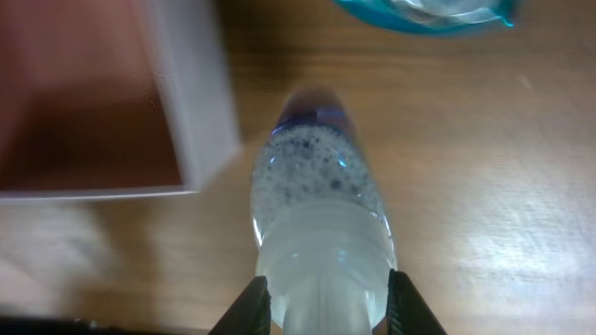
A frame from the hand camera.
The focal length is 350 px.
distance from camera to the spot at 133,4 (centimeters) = 29.3
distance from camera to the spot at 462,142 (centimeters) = 28.4
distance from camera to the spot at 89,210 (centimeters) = 39.1
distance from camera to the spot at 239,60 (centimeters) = 29.5
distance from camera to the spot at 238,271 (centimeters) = 38.5
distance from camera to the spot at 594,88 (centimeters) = 25.0
